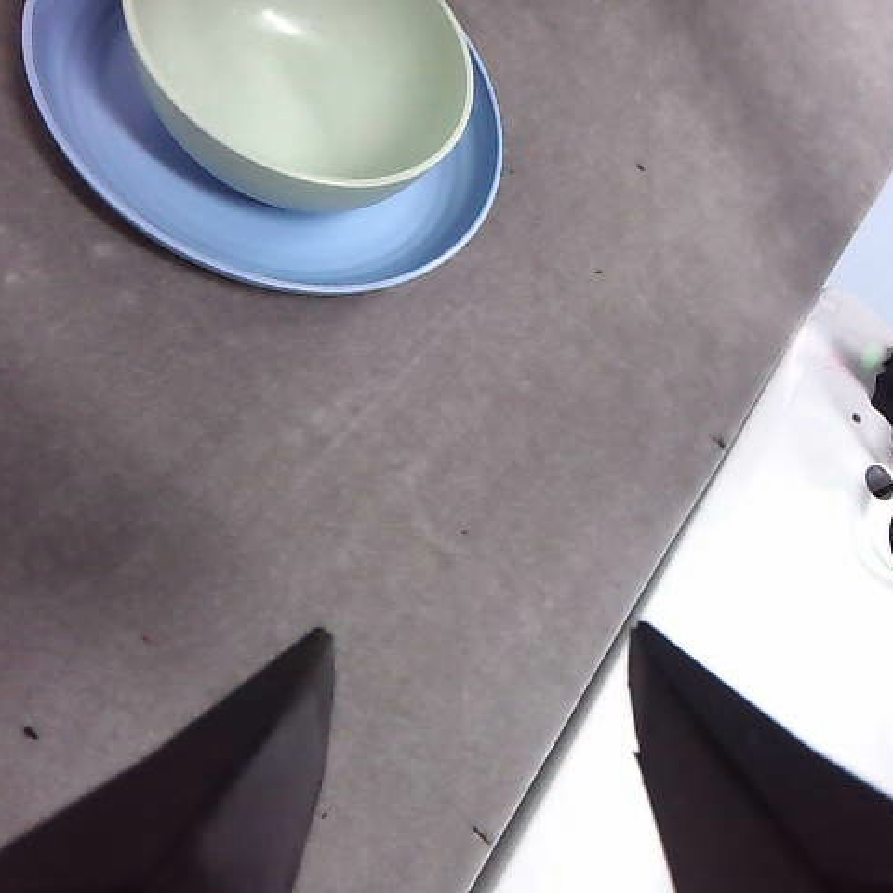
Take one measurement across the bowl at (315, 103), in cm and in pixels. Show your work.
Physical size ≈ 13.0 cm
Edge pixels: (153, 106), (469, 106)
Apparent size = 469 - 153 = 316 px
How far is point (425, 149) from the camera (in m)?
0.372
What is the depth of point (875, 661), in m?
0.425
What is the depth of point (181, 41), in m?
0.369
